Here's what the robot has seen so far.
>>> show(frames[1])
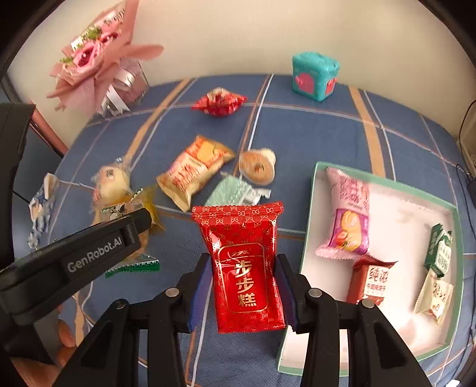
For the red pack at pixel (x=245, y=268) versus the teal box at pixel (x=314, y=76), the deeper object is the teal box.
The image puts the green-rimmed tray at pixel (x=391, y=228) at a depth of 17.6 centimeters.
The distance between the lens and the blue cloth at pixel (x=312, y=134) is 24.9 centimeters.
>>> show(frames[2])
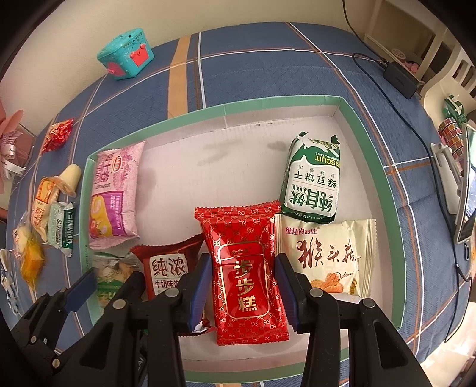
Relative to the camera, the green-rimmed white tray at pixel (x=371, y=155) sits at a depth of 12.7 centimeters.
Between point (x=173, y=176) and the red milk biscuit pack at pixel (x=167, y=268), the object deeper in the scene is point (x=173, y=176).
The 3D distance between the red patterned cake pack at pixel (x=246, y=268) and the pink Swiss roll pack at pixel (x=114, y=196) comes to 12.2 centimeters.
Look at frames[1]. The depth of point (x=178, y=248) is 20.8 centimeters.
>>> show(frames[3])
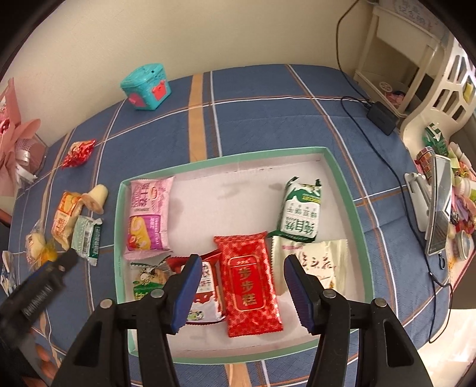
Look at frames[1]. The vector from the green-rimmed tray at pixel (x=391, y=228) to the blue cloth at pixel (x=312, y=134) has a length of 17.9 centimeters.
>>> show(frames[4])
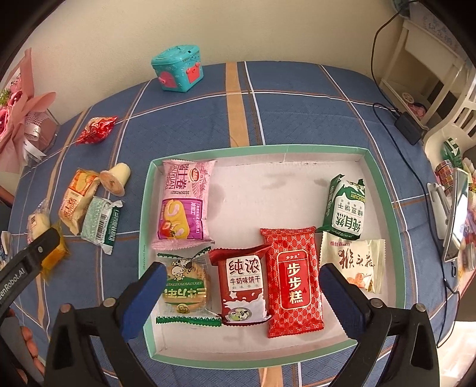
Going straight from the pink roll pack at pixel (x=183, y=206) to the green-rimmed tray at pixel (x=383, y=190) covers 23.7 centimeters.
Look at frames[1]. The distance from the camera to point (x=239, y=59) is 36.2 centimeters.
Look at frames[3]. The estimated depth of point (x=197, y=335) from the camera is 16.8 centimeters.
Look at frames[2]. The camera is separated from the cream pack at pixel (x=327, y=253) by 11.7 centimeters.
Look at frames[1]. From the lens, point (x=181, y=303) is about 7.1 centimeters away.
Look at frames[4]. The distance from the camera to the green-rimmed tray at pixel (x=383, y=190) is 18.0 centimeters.
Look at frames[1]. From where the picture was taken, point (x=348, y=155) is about 22.6 centimeters away.
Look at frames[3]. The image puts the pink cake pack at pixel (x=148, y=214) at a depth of 18.5 centimeters.
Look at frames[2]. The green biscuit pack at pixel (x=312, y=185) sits 12.2 centimeters from the camera.
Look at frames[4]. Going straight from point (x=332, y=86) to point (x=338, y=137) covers 17.0 centimeters.
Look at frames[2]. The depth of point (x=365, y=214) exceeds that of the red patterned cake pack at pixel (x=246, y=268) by 2.4 centimeters.
